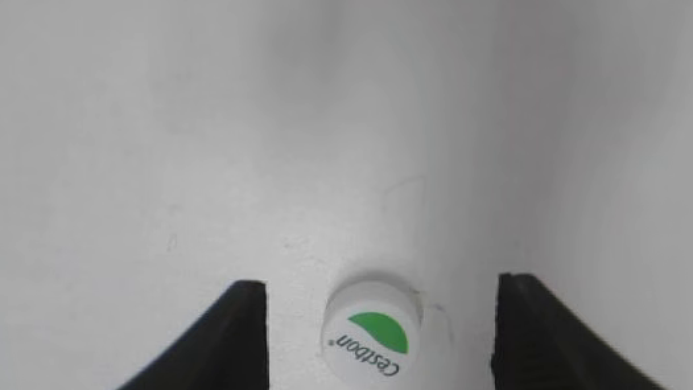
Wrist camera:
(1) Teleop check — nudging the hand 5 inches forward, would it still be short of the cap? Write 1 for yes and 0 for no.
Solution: 0
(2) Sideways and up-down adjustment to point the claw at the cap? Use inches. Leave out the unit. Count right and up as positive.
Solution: [-0.1, -2.0]
